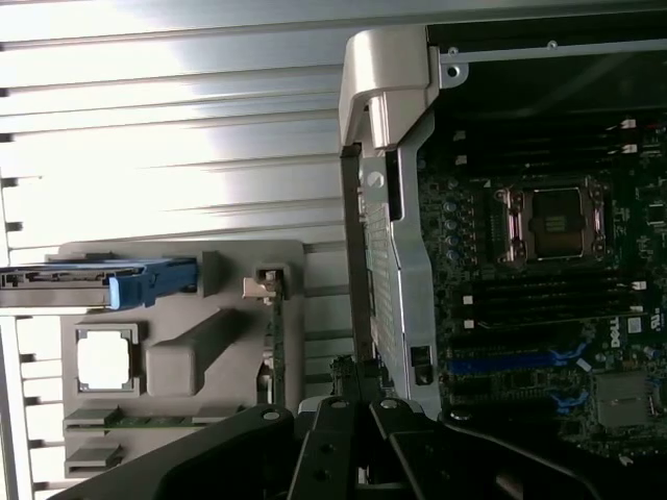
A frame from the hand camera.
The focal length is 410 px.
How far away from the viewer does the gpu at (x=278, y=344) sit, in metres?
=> ~0.306 metres
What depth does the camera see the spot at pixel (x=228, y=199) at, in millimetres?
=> ~368 millimetres
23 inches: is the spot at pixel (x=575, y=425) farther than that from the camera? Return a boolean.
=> false
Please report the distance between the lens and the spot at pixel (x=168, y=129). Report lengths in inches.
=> ~14.4 inches
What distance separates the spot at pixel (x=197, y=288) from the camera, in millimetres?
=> ~327 millimetres
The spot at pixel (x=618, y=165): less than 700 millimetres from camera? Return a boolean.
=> true
